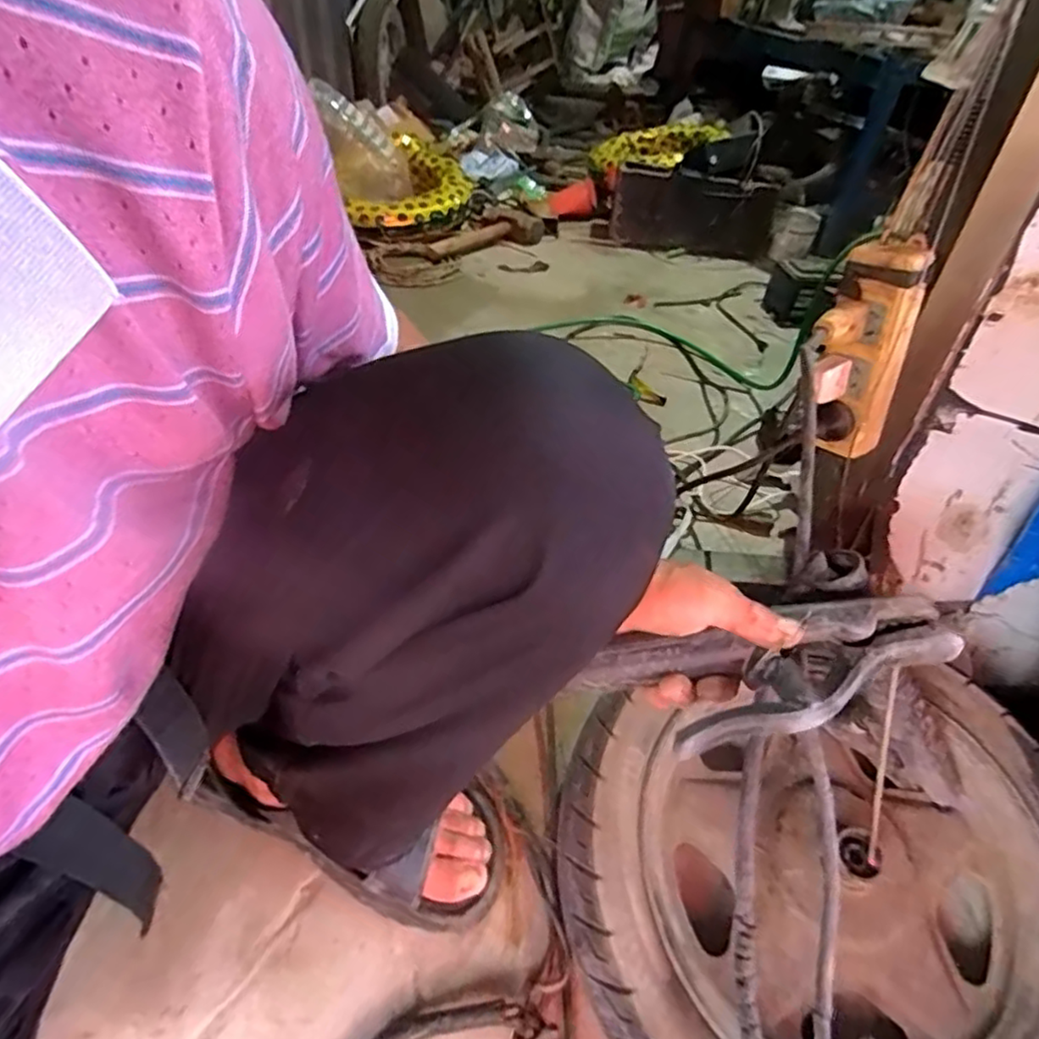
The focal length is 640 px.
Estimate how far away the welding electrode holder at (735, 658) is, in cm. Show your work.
Edge pixels: (569, 689), (946, 620)
Actual size ≈ 24.6 cm
Apparent size = sqrt((946 - 569)^2 + (689 - 620)^2) = 383 px
Depth = focal length * actual size / apparent size = 640 * 24.6 / 383 = 41.1 cm
